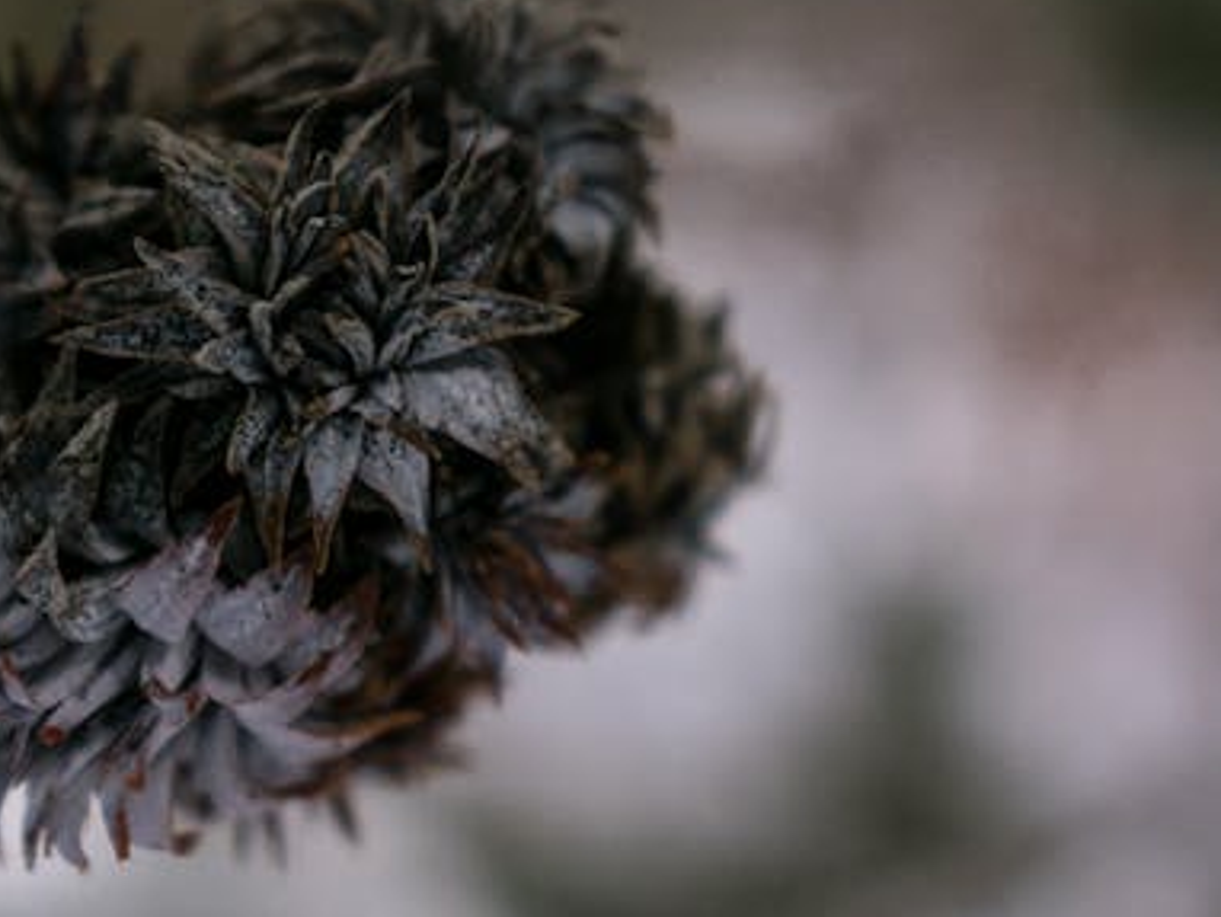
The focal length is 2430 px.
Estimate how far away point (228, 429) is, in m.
0.136
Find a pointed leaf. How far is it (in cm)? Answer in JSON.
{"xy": [484, 413], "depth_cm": 13.4}
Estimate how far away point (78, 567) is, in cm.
14.0
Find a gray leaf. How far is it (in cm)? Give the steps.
Position in the image: (481, 321)
Endpoints: (394, 356), (573, 311)
Size in pixels = √((573 − 394)² + (356 − 311)²) = 185 px
True size ≈ 1.0 cm
Depth = focal length × true size / size in pixels = 2430 × 1.0 / 185 = 13.1 cm
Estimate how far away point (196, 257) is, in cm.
13.6
